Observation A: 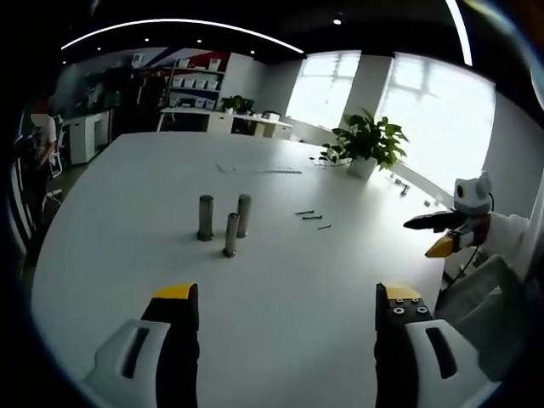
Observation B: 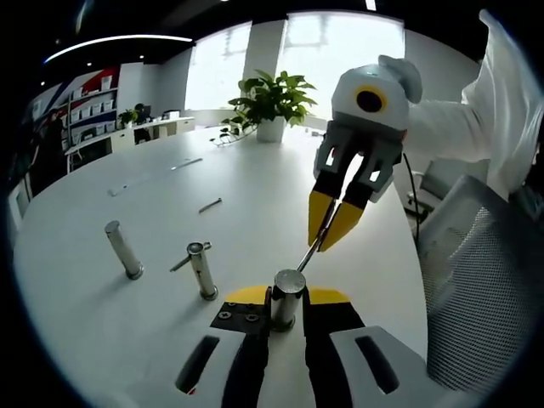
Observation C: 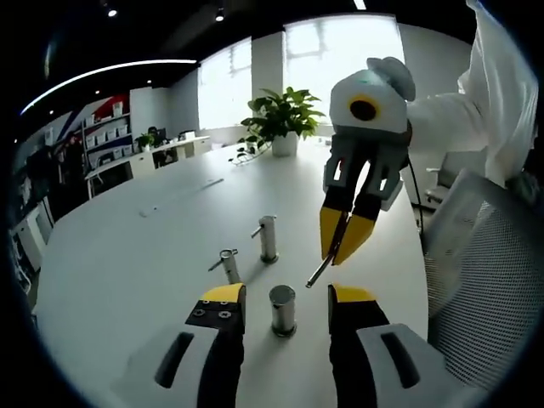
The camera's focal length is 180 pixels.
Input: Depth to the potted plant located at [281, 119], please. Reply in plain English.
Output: Approximately 76.5 cm.
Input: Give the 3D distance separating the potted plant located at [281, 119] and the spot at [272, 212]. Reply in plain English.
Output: Roughly 57.5 cm in a straight line.
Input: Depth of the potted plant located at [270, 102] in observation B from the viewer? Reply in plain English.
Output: It's 69.0 cm away.
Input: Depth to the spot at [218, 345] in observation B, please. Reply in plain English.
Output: 4.8 cm, roughly.
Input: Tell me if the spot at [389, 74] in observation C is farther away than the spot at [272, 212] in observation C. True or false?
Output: False.
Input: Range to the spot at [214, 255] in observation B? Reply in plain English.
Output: Depth: 19.4 cm.
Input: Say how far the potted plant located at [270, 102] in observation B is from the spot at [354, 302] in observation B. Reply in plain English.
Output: 78.1 cm or so.
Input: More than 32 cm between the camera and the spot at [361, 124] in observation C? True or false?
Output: False.
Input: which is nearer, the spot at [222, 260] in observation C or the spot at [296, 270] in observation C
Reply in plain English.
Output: It looks like the spot at [222, 260] in observation C is nearer.
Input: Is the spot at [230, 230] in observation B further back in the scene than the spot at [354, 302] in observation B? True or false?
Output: True.
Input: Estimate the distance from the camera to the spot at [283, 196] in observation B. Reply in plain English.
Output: Around 34.0 cm.
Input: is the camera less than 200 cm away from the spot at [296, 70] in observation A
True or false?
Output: False.
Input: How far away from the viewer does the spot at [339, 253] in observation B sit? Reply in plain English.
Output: About 22.3 cm.
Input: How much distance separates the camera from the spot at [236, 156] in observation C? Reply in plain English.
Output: Looks like 91.2 cm.
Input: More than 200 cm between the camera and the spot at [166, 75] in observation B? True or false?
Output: True.
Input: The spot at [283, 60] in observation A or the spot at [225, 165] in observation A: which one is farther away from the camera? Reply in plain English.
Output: The spot at [283, 60] in observation A is further.
